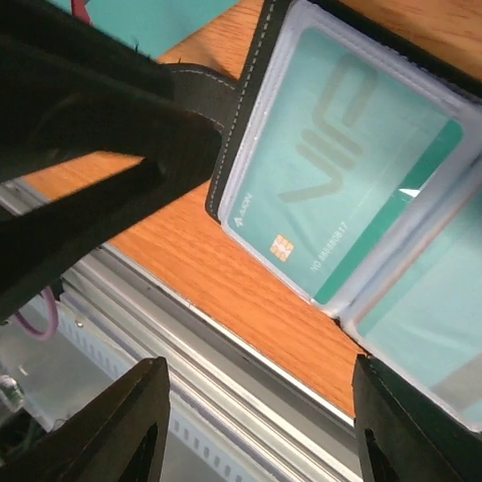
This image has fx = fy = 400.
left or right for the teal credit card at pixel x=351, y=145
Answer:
My answer: right.
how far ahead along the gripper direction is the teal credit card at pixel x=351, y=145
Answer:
It's 1.9 in.
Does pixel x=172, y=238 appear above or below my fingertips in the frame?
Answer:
In the frame, pixel x=172, y=238 is above the fingertips.
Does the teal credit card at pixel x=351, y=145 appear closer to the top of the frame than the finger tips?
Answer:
Yes.
